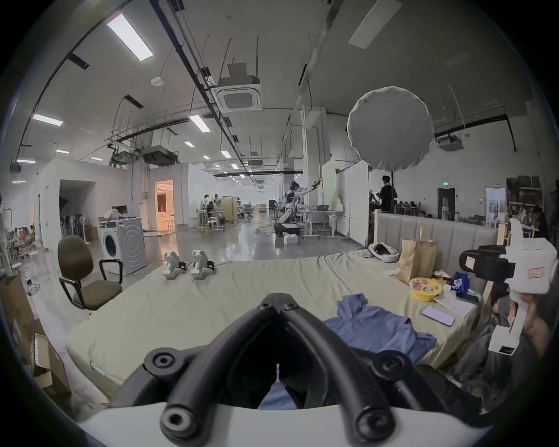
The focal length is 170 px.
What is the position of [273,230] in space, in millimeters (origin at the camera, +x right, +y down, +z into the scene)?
(-194, 185, 5353)

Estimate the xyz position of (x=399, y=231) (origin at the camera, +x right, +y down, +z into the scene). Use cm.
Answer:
(95.6, 5.7, 109.2)

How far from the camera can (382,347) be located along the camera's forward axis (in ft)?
1.130

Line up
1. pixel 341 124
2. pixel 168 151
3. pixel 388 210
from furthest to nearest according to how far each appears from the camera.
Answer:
pixel 341 124, pixel 168 151, pixel 388 210

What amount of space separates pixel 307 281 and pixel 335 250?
7.950 ft

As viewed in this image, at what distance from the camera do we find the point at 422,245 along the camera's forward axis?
0.676 metres

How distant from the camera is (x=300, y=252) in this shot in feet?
10.318

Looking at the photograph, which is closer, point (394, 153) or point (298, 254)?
point (394, 153)

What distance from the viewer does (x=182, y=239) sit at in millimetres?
4530

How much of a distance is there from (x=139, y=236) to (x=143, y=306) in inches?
84.75

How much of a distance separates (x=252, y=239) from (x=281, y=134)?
18.872ft

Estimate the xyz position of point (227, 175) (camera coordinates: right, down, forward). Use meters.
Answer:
(-2.434, -2.271, 7.253)

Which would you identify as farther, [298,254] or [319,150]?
[319,150]

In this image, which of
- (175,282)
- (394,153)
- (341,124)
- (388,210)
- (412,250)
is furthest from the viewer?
(341,124)

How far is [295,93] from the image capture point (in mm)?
4839

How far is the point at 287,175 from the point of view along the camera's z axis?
293.73 inches

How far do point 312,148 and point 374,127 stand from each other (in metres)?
5.487

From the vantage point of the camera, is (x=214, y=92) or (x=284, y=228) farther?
(x=284, y=228)

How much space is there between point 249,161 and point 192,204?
10.990 feet

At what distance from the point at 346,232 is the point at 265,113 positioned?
585.3 cm

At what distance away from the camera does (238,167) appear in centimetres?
754.4

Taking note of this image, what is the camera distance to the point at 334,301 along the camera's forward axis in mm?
682

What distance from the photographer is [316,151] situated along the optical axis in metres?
6.142
